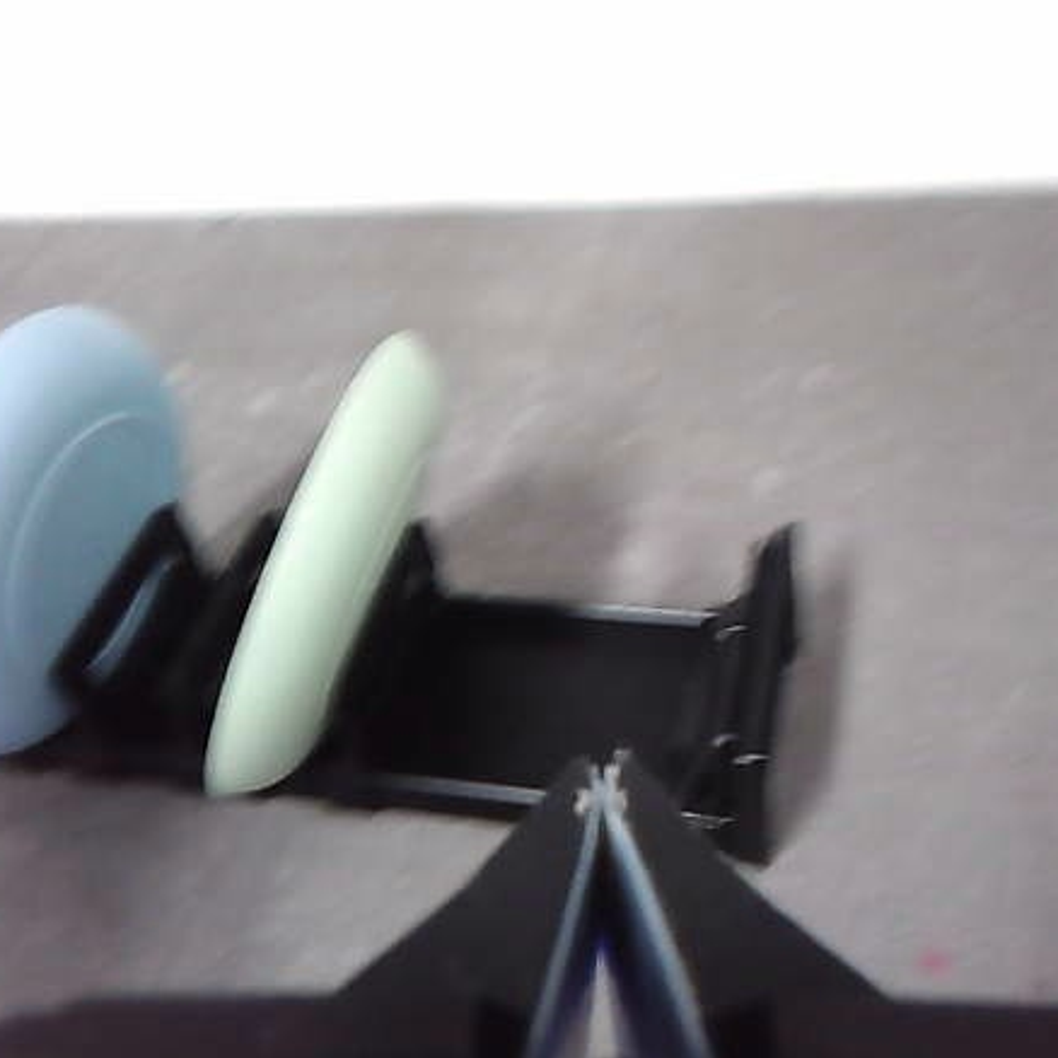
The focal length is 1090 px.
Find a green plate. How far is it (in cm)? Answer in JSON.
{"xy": [324, 556], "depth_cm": 36.1}
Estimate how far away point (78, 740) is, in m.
0.51
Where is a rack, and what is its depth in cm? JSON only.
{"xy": [564, 689], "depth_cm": 50.8}
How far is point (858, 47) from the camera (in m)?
0.69
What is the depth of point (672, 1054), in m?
0.09
